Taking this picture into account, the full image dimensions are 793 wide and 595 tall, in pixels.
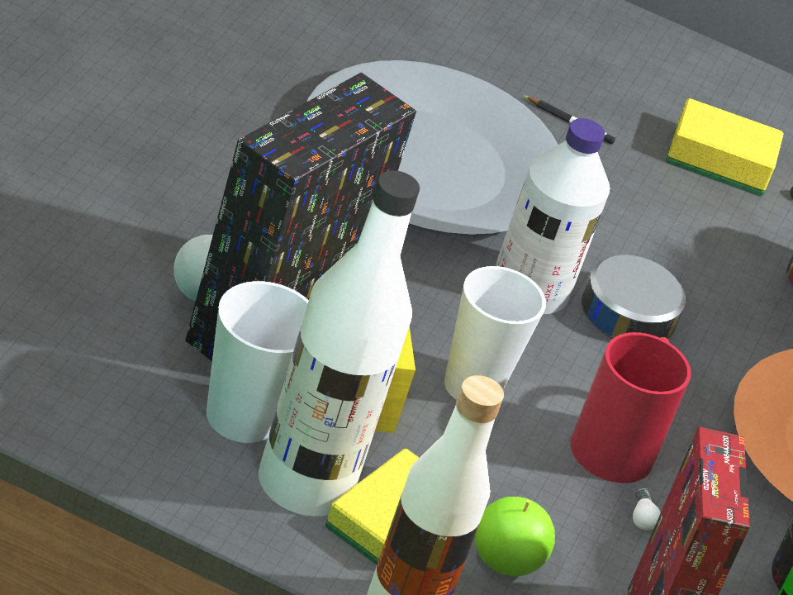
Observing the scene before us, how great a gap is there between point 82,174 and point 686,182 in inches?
22.43

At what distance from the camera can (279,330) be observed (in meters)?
2.198

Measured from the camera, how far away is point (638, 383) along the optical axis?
2.286 meters

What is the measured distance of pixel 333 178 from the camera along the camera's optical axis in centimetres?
216.6

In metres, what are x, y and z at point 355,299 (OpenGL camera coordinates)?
(-0.029, -0.001, -2.029)

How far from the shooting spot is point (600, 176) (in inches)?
91.85

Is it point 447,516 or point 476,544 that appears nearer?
point 447,516

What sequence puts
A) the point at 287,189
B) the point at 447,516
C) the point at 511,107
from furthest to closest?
the point at 511,107
the point at 287,189
the point at 447,516

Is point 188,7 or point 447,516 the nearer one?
point 447,516

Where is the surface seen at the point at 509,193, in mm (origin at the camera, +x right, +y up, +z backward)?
(100, 92, -2506)

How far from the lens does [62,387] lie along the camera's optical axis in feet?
7.199

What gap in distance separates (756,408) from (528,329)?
9.48 inches

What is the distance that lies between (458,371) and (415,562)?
0.283m

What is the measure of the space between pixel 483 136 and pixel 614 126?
0.466 feet

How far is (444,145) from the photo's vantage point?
2.542 metres

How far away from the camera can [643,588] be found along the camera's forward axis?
6.977ft

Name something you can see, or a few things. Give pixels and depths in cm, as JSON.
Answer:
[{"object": "cup", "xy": [492, 326], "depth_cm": 222.6}]

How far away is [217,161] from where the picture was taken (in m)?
2.452
